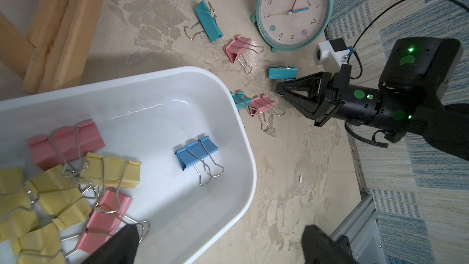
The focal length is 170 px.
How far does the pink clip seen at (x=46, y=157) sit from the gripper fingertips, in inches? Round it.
6 in
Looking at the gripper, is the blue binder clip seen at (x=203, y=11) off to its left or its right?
left
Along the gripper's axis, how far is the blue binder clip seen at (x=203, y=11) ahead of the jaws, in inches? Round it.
10 in
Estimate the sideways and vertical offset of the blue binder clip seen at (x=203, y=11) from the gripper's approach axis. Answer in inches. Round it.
1 in to the left / 5 in up
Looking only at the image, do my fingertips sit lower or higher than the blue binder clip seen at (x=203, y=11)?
lower
